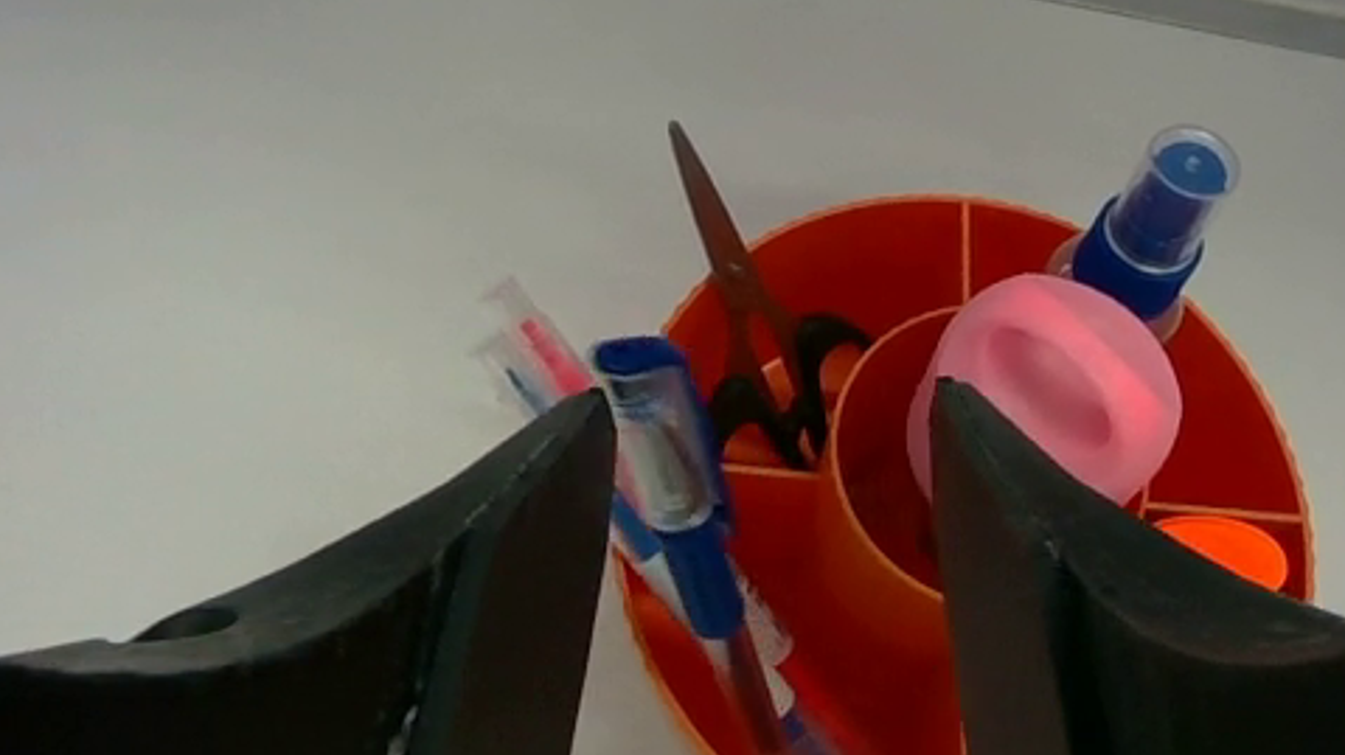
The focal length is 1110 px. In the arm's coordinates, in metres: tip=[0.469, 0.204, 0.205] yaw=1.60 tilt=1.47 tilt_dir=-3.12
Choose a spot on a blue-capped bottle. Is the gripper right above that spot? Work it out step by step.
Blue-capped bottle: at (1135, 254)
Going straight down, the gripper lands at: (754, 610)
Gap right in the picture ~ 0.063 m
Gap up in the picture ~ 0.042 m
Picture right, in the arm's axes = (cos(yaw), sin(yaw)) = (cos(1.60), sin(1.60)) = (-0.029, 1.000)
Picture up, in the arm's axes = (-sin(yaw), cos(yaw)) = (-1.000, -0.029)
Move = gap right * picture right + gap up * picture up = 0.063 * (-0.029, 1.000) + 0.042 * (-1.000, -0.029) = (-0.044, 0.062) m
Goal = tip + move = (0.469, 0.204) + (-0.044, 0.062) = (0.425, 0.266) m
Length of the move = sqrt((-0.044)**2 + 0.062**2) = 0.076 m
Lined up (within 0.02 m)? 0.076 >= 0.02, so no
